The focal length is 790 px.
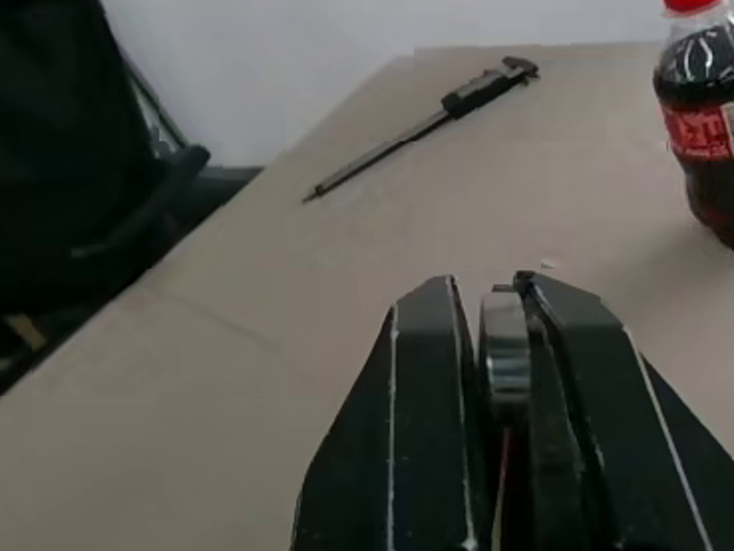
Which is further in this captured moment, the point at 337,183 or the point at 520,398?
the point at 337,183

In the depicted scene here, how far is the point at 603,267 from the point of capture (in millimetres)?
442

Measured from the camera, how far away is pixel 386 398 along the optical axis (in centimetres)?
7.4

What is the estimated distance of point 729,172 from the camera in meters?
0.369

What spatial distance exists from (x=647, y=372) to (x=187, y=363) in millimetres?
537

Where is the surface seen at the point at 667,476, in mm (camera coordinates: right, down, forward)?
(24, 16, 63)

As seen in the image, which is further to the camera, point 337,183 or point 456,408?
point 337,183

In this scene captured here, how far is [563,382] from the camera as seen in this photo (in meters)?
0.072

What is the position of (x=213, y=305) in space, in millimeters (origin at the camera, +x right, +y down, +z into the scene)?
(-120, 23, 629)

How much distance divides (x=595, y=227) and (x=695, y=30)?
14.9cm

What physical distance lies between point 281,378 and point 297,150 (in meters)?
0.330

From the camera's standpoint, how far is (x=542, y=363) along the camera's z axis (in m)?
0.076

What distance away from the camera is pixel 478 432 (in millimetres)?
70

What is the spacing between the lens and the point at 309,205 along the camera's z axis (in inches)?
26.69

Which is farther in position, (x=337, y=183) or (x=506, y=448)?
(x=337, y=183)

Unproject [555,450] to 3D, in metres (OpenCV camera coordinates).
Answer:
(0.016, 0.015, 0.066)

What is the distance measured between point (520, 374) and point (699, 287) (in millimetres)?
362

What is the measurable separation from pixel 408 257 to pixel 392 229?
0.046m

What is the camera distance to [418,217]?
1.903ft

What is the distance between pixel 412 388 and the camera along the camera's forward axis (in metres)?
0.074
